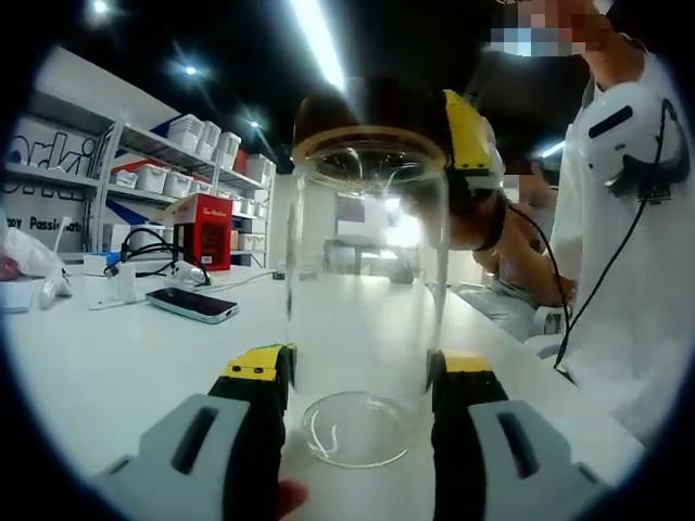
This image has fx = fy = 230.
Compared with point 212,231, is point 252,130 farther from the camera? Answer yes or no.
yes

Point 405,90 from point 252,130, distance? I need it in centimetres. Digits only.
418.2

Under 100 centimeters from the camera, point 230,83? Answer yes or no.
no

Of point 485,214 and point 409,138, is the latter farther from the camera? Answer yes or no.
no

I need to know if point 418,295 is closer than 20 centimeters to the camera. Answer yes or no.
yes

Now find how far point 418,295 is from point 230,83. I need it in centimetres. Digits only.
354.6

